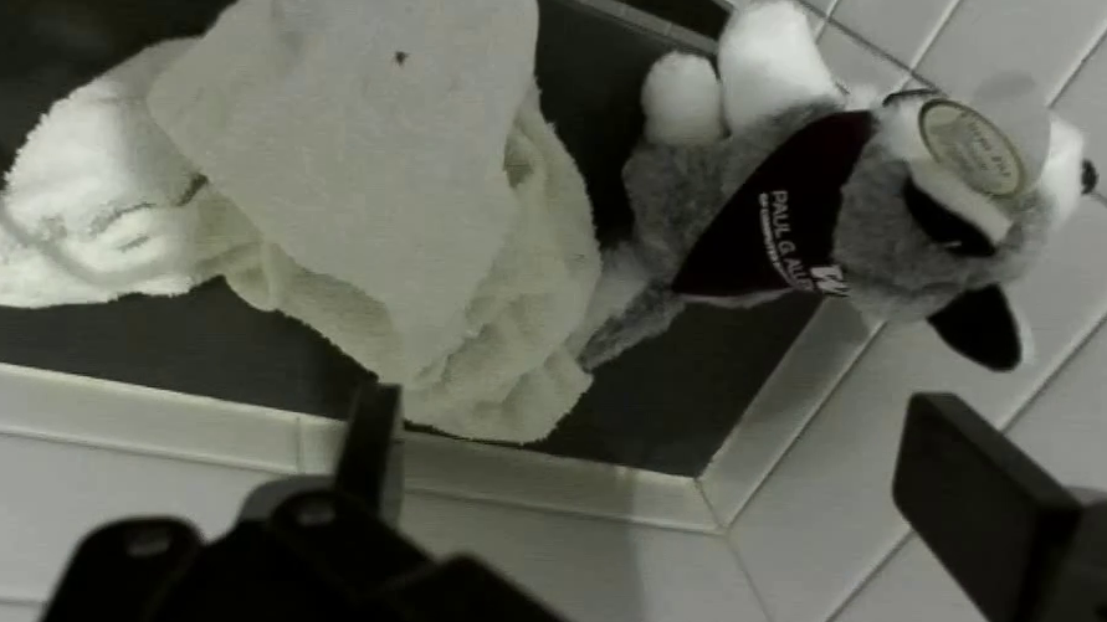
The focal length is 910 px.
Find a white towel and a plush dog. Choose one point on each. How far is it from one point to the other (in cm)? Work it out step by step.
White towel: at (377, 200), depth ~ 26.5 cm
Plush dog: at (885, 202), depth ~ 27.2 cm
Offset in the image plane ~ 15.1 cm
Depth offset = 27.2 - 26.5 = 0.7 cm
Distance = sqrt(offset in the image plane**2 + depth offset**2) = sqrt(15.1**2 + 0.7**2) = 15.1 cm
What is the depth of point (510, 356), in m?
0.344
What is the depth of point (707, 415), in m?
0.472
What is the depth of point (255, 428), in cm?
38.7
